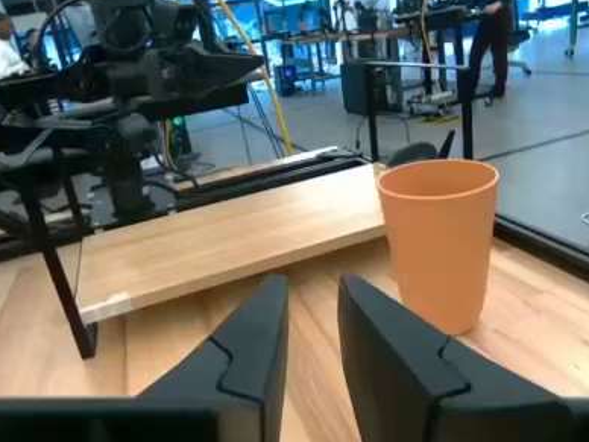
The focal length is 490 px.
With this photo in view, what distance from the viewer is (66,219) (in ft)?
2.371

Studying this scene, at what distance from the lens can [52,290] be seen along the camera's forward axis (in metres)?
0.558

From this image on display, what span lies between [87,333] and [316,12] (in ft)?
15.757

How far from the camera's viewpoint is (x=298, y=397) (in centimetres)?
34.7

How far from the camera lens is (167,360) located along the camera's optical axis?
1.324ft

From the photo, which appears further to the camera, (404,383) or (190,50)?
(190,50)

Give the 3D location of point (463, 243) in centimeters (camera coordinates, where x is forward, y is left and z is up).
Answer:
(34.6, -11.7, -1.6)

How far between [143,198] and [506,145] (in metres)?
3.418

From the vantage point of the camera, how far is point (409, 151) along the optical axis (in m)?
0.735

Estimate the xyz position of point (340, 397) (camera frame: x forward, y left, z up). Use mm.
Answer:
(340, -31, -120)

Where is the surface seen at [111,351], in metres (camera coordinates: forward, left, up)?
(0.429, 0.162, -0.115)

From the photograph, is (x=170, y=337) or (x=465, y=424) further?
(x=170, y=337)

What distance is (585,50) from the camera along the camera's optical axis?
505.5 cm

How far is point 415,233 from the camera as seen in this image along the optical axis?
1.151 ft

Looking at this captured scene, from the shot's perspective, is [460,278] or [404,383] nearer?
[404,383]

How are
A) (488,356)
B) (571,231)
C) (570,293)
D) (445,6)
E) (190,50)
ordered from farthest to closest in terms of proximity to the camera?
(445,6)
(571,231)
(190,50)
(570,293)
(488,356)

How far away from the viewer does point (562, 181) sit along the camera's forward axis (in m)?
2.936

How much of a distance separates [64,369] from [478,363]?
0.424m

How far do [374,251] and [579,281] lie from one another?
0.619ft

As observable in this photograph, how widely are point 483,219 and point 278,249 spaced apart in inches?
7.77

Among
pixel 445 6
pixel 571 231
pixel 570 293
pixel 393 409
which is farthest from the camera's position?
pixel 445 6

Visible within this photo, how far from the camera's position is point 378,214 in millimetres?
518
